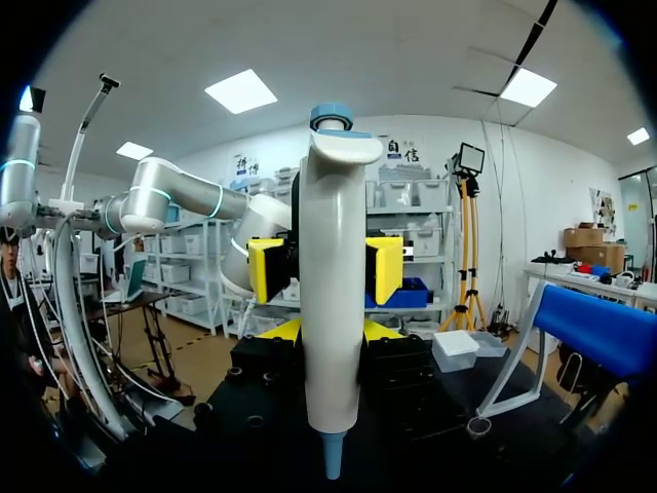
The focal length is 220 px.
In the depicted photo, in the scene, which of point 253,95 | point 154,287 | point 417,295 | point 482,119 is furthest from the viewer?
point 154,287

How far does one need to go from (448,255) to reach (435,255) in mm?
450

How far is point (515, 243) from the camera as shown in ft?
6.330

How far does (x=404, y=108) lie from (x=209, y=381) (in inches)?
131.52

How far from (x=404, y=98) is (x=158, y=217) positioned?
8.005ft

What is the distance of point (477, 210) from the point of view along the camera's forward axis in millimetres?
2049

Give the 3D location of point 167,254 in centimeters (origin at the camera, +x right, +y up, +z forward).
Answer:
(-228.8, -19.3, 236.8)

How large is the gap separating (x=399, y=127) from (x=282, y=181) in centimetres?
151.3

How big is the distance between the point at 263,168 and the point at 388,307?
2210 mm

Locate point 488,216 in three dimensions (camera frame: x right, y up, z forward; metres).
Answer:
(1.787, 0.277, 2.018)

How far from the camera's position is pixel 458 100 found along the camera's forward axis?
1.734 meters

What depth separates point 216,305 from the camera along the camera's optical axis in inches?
92.08

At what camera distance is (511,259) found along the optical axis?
6.369 feet

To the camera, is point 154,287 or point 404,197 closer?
point 404,197

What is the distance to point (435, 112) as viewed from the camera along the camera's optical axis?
81.42 inches

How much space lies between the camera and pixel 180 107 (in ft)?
5.496

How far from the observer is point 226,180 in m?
2.731

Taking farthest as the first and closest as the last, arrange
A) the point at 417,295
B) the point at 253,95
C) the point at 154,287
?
the point at 154,287 → the point at 253,95 → the point at 417,295

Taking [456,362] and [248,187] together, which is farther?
[248,187]

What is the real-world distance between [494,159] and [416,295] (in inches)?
78.12

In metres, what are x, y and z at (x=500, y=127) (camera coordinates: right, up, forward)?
(2.238, 1.499, 1.942)

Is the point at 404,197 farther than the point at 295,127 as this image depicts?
No

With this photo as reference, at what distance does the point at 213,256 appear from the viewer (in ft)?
7.529
